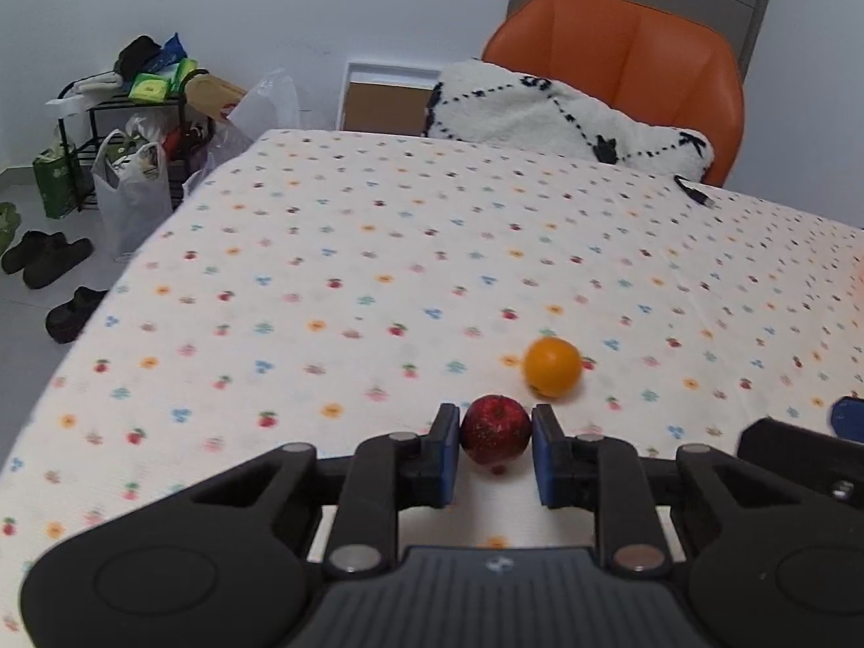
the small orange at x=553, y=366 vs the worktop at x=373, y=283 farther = worktop
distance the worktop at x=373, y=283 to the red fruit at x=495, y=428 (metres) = 0.125
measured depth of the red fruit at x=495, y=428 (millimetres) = 147
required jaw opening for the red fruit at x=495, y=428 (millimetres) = 24
